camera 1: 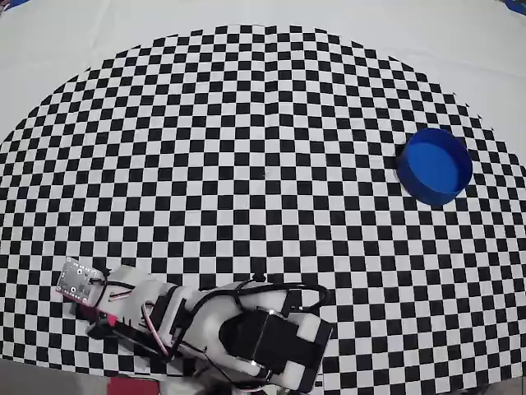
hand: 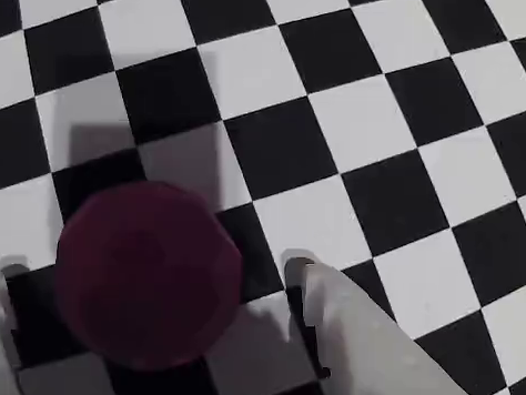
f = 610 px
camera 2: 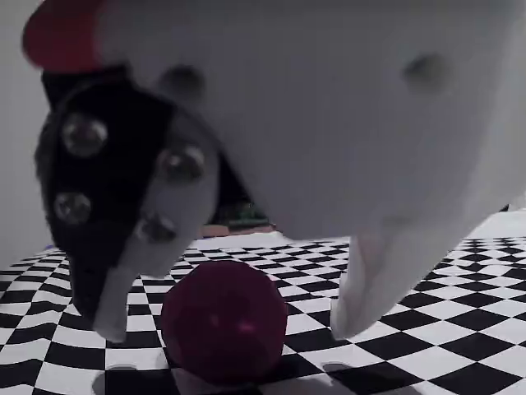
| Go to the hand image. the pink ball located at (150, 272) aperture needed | 3.2 cm |
